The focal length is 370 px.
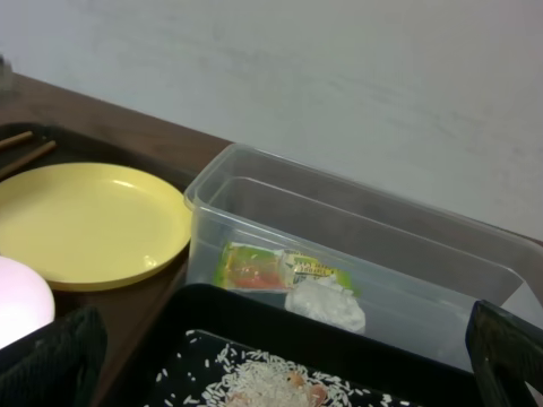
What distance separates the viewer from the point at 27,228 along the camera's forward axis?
1.080 ft

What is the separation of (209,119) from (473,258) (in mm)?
445

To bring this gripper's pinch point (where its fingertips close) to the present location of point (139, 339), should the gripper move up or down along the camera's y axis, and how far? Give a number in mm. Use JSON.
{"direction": "down", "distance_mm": 64}

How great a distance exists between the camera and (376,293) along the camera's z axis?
0.885 ft

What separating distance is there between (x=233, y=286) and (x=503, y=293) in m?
0.266

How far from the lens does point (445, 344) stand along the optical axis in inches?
10.64

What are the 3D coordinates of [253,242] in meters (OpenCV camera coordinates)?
(-0.013, 0.028, 0.266)

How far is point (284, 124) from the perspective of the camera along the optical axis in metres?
0.599

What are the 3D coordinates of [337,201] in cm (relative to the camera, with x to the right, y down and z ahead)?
(6.6, -0.2, 36.3)

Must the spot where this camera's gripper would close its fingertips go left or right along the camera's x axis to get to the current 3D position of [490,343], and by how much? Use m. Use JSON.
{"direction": "right", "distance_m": 0.048}

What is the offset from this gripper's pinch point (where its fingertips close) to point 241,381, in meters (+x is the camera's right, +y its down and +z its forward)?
(-0.023, 0.090, 0.162)

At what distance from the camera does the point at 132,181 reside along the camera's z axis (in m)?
0.416

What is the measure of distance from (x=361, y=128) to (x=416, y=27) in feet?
0.518

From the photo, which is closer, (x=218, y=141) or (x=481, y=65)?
(x=481, y=65)

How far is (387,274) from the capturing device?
0.839ft

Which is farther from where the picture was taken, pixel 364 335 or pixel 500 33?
pixel 500 33

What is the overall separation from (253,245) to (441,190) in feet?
1.462

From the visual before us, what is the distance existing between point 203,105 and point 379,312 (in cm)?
45.6

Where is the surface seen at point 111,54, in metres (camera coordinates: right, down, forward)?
(-0.261, -0.243, 0.599)

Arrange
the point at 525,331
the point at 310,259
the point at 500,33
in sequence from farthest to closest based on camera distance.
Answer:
the point at 500,33
the point at 310,259
the point at 525,331

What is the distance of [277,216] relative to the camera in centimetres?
37.6

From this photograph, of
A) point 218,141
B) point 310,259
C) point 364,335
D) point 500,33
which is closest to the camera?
point 310,259

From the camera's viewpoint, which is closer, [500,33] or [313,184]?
[313,184]

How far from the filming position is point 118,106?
63.0cm

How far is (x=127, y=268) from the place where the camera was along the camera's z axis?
12.56 inches

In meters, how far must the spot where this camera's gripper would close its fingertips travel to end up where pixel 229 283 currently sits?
0.212

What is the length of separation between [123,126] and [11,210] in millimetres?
268
